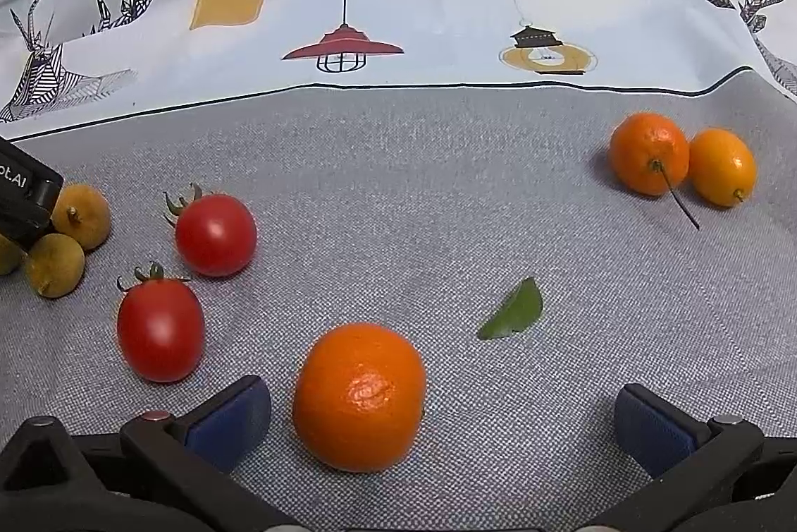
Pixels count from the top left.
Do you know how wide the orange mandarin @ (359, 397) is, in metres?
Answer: around 0.032m
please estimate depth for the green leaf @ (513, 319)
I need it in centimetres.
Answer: around 17.5cm
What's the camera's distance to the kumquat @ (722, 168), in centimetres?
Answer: around 22.4cm
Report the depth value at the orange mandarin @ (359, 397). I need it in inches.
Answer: around 4.7in
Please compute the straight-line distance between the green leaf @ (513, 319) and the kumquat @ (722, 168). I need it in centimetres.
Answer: around 13.6cm
